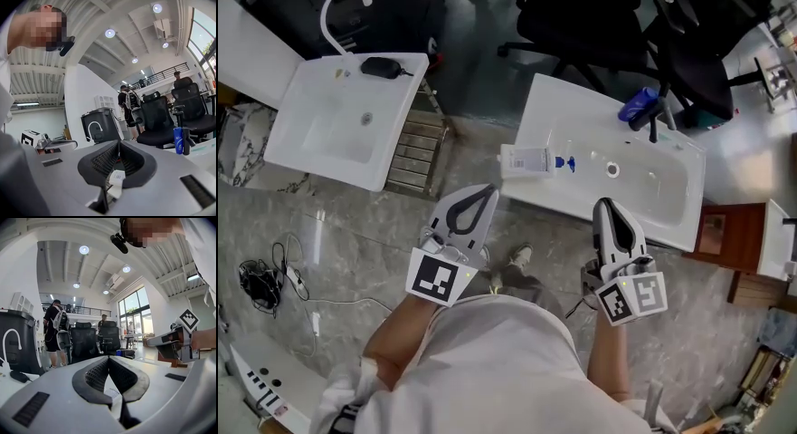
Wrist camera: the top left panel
Along the camera's viewing axis, the spot at pixel (170,68) is 296 centimeters out.
From where the picture was taken, the spot at pixel (94,136) is about 118 centimeters away.
The z-distance from the camera to the spot at pixel (103,54) is 413 centimeters.
